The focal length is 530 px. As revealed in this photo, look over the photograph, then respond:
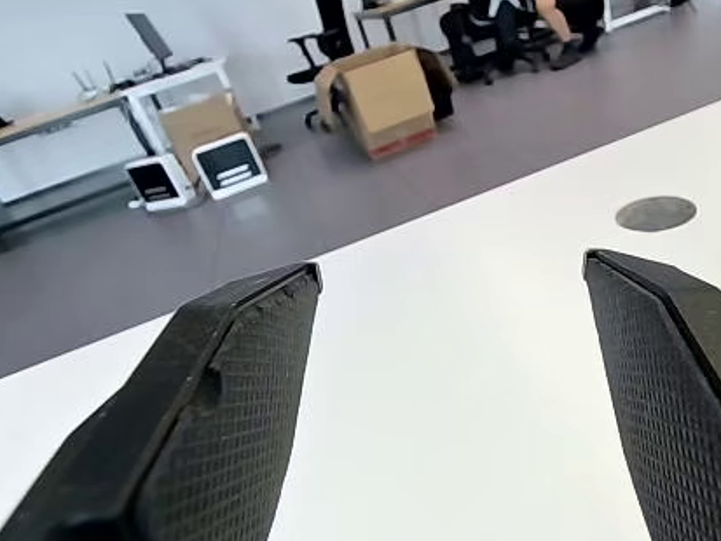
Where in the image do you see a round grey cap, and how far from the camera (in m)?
(657, 215), 0.408 m

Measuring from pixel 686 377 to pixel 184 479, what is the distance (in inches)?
2.31

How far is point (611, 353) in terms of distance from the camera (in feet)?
0.288

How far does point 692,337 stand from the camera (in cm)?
6.1

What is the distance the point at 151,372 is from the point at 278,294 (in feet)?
0.089

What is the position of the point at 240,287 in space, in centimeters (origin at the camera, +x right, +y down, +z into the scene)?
(-1.8, 0.2, 8.4)

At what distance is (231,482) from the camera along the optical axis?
7.0 centimetres

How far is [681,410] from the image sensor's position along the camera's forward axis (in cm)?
6.2

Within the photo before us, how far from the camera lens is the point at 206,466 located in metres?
0.064

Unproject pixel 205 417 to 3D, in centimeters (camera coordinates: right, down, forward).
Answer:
(-1.8, 1.7, 6.4)

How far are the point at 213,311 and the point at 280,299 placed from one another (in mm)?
16

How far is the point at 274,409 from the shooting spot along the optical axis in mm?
84

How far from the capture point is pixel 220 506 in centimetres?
6.7

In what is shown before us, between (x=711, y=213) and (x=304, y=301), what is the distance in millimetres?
409

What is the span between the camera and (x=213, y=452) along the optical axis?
0.217 ft
